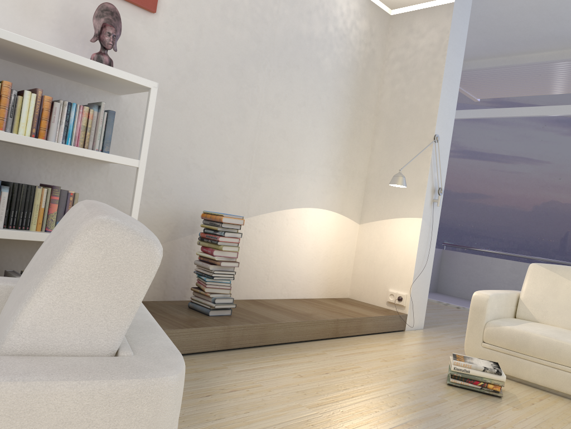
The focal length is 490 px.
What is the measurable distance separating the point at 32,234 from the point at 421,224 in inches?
134

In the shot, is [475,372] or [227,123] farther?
[227,123]

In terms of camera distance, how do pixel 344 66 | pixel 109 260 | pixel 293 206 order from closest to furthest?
pixel 109 260 < pixel 293 206 < pixel 344 66

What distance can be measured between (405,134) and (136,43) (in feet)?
9.14

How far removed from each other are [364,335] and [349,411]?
1.84 metres

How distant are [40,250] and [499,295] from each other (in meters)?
3.49

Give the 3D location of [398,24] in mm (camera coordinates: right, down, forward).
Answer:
(1178, -1980, 5157)

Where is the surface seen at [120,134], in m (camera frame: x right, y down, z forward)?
(-1.08, -0.52, 3.24)

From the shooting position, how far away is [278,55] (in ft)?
13.6

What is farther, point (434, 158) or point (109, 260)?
point (434, 158)

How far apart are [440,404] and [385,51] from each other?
3720mm

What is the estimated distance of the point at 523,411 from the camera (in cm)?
283

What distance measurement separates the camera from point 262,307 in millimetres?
3931

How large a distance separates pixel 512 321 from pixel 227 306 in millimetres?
2136

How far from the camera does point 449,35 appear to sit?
4.74 meters

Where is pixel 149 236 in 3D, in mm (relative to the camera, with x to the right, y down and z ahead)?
(-275, 44, 996)

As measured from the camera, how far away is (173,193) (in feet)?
11.7

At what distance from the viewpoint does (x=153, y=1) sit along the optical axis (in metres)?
3.26

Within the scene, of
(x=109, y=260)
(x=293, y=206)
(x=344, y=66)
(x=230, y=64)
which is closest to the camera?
(x=109, y=260)

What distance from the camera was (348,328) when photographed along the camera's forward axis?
4051mm

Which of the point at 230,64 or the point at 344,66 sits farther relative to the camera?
the point at 344,66

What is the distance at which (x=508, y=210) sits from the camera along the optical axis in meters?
10.9

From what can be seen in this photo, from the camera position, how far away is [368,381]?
296cm
